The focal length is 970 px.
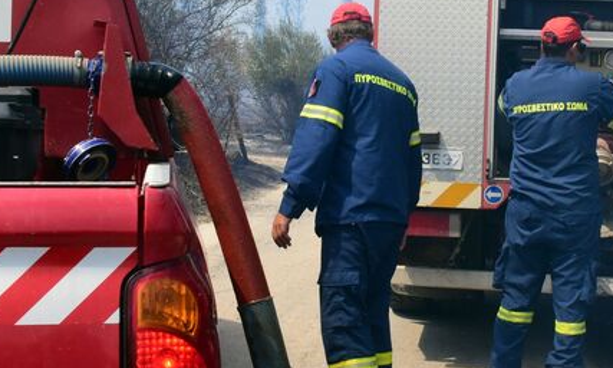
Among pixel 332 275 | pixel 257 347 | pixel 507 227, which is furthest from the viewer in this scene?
pixel 507 227

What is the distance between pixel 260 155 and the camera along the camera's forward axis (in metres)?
20.7

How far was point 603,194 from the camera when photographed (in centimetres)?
558

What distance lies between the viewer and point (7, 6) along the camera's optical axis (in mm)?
3836

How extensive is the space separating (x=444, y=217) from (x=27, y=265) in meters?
3.89

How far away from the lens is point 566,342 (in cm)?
479

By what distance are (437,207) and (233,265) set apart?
9.77 feet

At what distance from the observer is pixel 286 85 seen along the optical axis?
23011 mm

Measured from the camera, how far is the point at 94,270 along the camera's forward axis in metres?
1.95

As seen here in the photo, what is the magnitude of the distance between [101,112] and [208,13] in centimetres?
1579

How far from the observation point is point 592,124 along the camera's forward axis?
4.89 metres

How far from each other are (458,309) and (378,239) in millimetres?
2439

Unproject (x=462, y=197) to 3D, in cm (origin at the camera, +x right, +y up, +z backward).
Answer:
(89, -8, -551)

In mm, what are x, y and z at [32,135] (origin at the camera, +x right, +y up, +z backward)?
(-710, 127, -2612)

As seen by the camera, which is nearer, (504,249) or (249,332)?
(249,332)

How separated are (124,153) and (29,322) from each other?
1443 mm

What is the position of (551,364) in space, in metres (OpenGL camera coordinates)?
(1.22, -0.90, -4.81)

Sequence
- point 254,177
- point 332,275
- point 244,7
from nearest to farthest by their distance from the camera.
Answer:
point 332,275, point 254,177, point 244,7

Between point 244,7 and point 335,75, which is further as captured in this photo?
point 244,7

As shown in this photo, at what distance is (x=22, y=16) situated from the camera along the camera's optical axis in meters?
3.82

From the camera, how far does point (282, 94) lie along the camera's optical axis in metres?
23.3

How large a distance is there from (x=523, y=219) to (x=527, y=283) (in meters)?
0.33

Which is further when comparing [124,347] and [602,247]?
[602,247]
